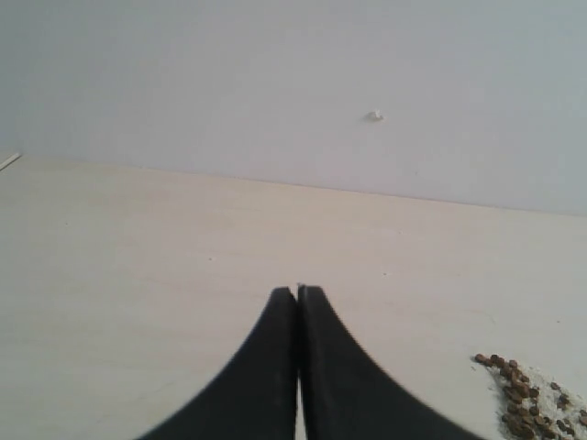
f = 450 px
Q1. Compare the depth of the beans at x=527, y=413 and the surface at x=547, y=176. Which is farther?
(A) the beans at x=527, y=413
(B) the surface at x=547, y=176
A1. B

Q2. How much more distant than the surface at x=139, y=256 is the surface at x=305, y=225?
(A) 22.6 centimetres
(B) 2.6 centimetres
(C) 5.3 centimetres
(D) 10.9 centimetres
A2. D

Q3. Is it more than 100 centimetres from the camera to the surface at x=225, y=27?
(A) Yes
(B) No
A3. B

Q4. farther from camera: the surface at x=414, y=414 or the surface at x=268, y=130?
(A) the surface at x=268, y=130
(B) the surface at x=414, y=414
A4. A

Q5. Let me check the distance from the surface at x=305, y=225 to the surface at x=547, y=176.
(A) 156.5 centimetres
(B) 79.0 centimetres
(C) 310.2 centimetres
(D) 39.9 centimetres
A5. D

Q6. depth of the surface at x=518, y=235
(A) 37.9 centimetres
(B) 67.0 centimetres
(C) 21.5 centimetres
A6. B

